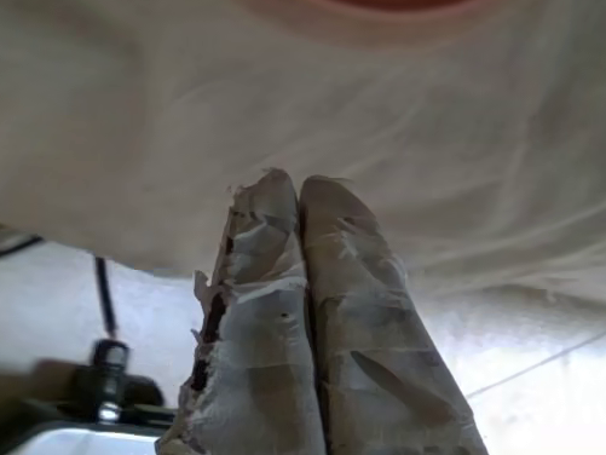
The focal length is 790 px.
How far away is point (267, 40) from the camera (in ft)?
0.806

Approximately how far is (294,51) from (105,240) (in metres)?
0.147

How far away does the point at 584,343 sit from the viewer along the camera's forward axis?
1013 millimetres

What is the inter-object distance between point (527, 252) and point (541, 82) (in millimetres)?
120

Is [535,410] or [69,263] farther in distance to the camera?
[535,410]

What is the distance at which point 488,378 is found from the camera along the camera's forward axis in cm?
92.4

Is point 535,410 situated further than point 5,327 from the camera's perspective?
Yes

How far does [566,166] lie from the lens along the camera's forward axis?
0.347 meters

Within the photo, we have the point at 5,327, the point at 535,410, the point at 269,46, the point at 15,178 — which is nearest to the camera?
the point at 269,46

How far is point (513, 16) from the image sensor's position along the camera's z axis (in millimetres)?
293

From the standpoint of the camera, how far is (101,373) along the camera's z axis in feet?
1.607

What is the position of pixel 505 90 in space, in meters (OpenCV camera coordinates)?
(0.075, -0.052, 0.306)

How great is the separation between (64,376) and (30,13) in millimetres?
538

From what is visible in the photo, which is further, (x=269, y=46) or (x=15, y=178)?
(x=15, y=178)

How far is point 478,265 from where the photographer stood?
1.375 feet

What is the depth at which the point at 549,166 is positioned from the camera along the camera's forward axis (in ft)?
1.126

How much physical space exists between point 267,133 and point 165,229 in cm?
8.2

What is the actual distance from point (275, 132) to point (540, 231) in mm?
164

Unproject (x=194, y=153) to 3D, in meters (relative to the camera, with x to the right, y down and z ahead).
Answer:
(-0.040, -0.027, 0.284)

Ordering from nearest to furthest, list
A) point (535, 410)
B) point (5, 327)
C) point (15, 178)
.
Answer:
point (15, 178) → point (5, 327) → point (535, 410)

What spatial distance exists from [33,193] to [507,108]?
190 millimetres

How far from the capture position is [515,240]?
389mm

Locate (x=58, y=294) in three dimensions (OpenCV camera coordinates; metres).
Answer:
(-0.218, 0.060, 0.686)
